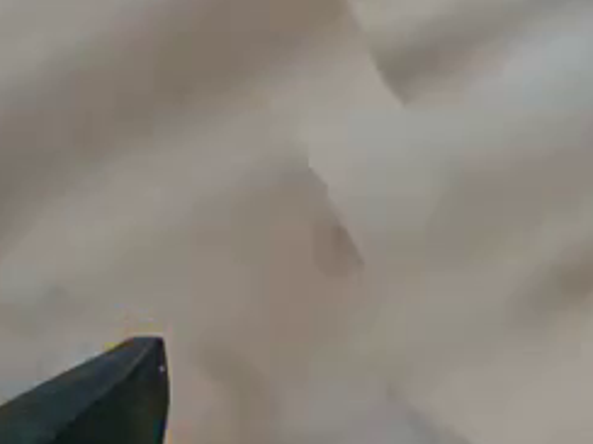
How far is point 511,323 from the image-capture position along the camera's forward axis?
32.0cm

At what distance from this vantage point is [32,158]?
0.988ft

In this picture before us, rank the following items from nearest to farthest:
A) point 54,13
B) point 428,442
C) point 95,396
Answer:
point 95,396, point 54,13, point 428,442

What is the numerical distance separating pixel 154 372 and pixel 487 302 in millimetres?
236

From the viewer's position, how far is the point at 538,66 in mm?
308

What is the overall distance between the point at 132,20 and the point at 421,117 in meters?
0.12

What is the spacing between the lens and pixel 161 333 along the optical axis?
312 mm

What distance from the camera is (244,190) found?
1.007 feet

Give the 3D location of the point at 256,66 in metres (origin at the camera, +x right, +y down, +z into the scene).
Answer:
(-0.015, -0.059, 0.302)

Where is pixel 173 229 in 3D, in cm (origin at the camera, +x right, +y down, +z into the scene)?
(-4.7, 0.3, 30.7)

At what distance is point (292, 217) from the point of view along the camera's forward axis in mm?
309

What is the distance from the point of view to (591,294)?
32.0cm

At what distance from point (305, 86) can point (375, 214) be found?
0.187 feet

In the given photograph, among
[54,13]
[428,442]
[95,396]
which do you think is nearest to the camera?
[95,396]

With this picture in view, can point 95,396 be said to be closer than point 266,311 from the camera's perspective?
Yes

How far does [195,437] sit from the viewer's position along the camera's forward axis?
0.32 m

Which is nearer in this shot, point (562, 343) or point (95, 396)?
point (95, 396)

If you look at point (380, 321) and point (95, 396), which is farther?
point (380, 321)

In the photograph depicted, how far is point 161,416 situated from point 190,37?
0.708 ft

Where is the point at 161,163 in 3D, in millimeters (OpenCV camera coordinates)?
(-50, -22, 304)

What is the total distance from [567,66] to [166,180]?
0.538ft

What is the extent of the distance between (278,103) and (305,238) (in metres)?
0.05

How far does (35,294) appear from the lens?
307 mm
